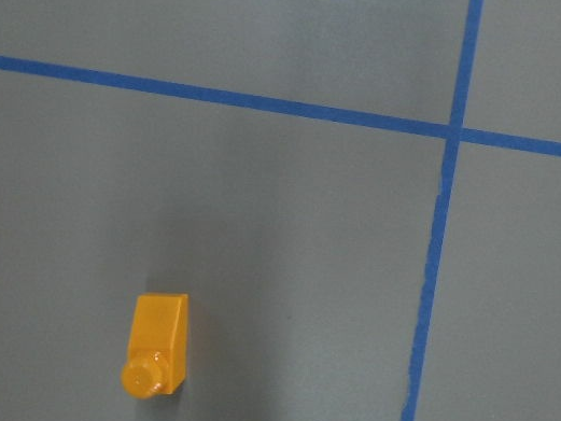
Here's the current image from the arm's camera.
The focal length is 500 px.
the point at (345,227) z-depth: 37 cm
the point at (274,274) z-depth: 37 cm
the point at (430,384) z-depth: 36 cm
